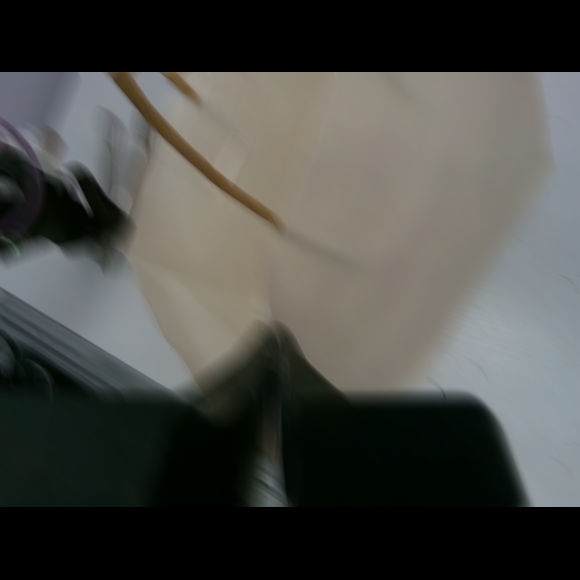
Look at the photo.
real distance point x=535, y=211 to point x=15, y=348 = 81.2 centimeters
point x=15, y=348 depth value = 62.6 centimeters
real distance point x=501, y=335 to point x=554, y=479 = 13.8 centimeters
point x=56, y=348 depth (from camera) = 60.2 centimeters
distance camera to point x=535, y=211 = 37.0 centimeters
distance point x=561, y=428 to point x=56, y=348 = 71.1 centimeters
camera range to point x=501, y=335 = 36.4 centimeters
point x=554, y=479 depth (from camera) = 32.9 centimeters
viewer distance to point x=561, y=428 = 33.3 centimeters
